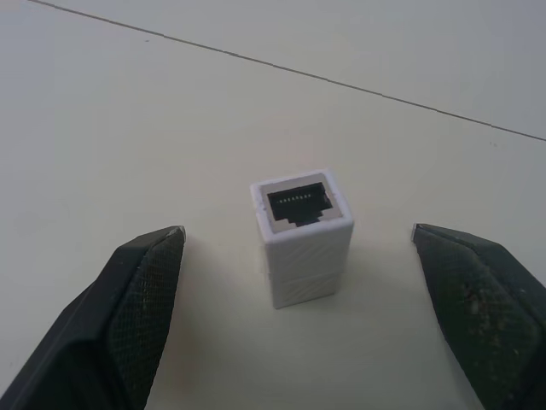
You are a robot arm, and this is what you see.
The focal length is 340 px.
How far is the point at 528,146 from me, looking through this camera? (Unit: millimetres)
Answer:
129 mm
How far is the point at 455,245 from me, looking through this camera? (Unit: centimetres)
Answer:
7.8 cm
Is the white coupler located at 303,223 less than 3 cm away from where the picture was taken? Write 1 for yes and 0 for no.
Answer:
0
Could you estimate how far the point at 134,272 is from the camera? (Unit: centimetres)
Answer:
6.6 cm
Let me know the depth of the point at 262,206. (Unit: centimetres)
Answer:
7.8 cm
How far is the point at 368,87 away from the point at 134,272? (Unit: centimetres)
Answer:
12.8 cm
